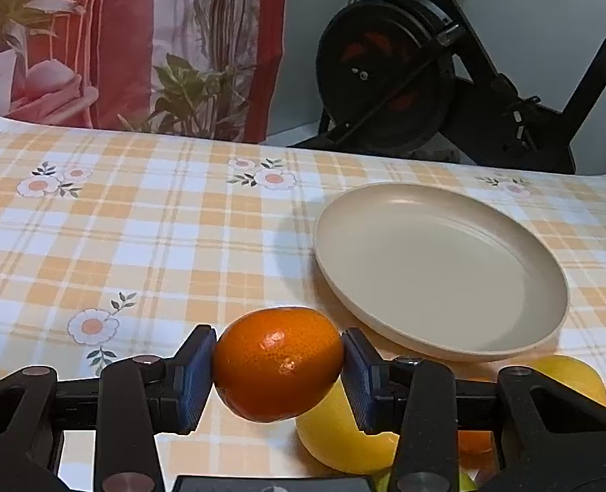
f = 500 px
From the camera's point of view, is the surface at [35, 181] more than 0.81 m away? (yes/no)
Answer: No.
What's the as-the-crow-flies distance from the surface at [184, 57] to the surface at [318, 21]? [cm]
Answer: 86.7 cm.
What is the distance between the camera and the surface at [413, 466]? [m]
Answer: 0.068 m.
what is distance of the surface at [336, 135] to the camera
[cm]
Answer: 156.8 cm.
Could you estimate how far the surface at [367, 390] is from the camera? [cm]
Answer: 11.2 cm.
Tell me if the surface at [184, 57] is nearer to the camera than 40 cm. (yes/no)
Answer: No.
